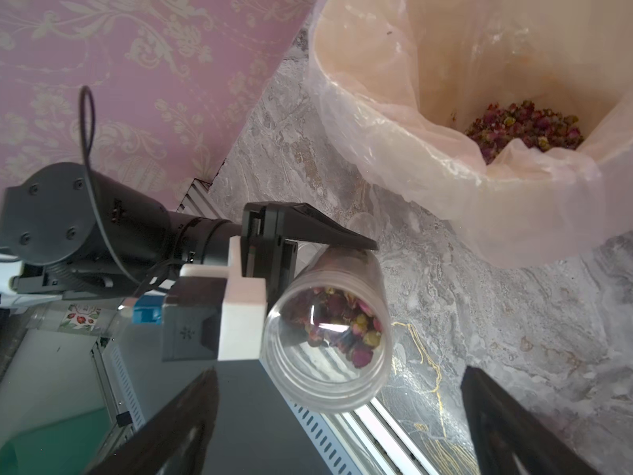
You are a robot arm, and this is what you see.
**What's the depth to pixel (600, 284) in m? Answer in JSON.**
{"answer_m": 0.274}

**Quick one: depth of pixel (616, 302) in m? Answer in JSON.**
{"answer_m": 0.265}

**Guess how far pixel (466, 164) is from the lens. (in m) Answer in JSON.**
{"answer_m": 0.126}

**What distance separates pixel (219, 307) from the camera in m? Answer in JSON.**
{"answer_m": 0.129}

**the camera and pixel (250, 280) less than 0.078m apart? Answer in JSON.**
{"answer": false}

**Find the distance between pixel (467, 289) and the camera. (in m) Answer in JSON.**
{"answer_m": 0.345}

